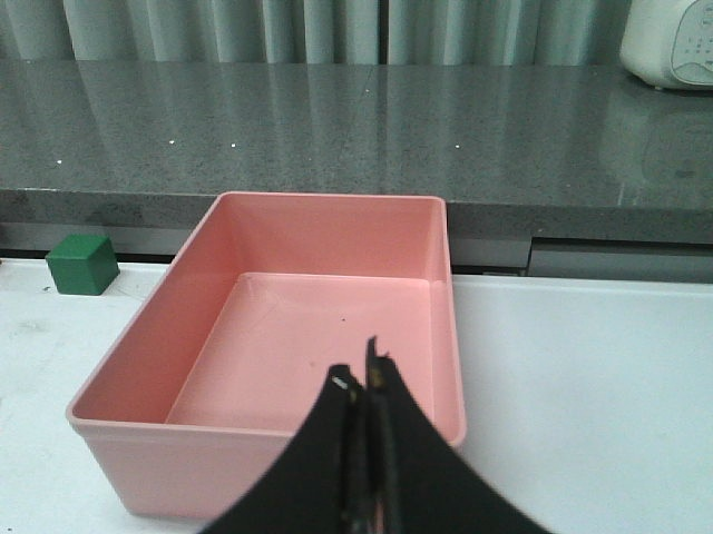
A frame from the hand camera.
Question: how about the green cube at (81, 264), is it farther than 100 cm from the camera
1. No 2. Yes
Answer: 1

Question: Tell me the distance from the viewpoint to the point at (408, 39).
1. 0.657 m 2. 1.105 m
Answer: 2

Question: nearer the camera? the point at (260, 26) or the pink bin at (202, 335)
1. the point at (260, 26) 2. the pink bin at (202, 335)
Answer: 2

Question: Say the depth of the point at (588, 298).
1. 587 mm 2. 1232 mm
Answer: 1

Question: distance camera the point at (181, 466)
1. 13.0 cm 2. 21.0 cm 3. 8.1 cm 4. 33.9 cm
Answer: 4

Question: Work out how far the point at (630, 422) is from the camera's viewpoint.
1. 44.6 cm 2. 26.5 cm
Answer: 1

